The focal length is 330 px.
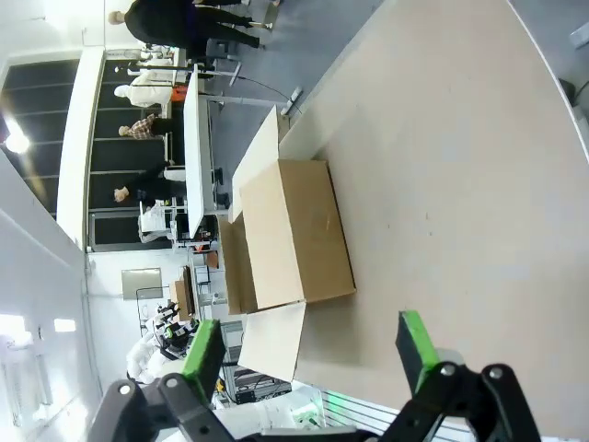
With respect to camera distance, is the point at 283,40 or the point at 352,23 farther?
the point at 283,40

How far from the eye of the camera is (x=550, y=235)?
256 mm

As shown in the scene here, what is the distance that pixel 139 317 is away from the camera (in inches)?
196.93

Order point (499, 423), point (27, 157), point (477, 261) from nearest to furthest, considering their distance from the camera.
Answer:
point (499, 423) → point (477, 261) → point (27, 157)

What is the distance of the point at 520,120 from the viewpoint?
276 mm

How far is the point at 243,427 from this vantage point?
2.857 ft

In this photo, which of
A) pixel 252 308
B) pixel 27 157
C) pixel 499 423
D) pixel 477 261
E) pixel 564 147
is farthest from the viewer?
pixel 27 157

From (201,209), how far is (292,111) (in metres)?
1.22

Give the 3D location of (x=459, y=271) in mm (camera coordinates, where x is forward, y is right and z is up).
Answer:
(365, 197, -52)

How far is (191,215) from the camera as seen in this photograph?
7.360ft

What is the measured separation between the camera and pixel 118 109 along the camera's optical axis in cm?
509.5

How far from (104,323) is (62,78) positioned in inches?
171.19

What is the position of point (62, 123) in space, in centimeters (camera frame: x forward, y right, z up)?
(439.9, -387.8, 172.9)

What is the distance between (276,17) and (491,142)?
3170 millimetres

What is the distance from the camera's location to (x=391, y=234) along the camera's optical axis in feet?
1.56

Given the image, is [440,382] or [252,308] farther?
[252,308]

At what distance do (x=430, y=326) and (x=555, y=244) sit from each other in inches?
8.20

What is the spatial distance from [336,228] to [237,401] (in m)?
2.07

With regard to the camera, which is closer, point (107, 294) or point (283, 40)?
point (283, 40)

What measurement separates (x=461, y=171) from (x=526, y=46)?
0.17 metres

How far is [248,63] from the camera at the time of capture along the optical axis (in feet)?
11.56

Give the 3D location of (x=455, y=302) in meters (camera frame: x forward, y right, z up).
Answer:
(0.372, 0.197, -0.092)

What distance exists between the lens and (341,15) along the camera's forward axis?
1894 millimetres
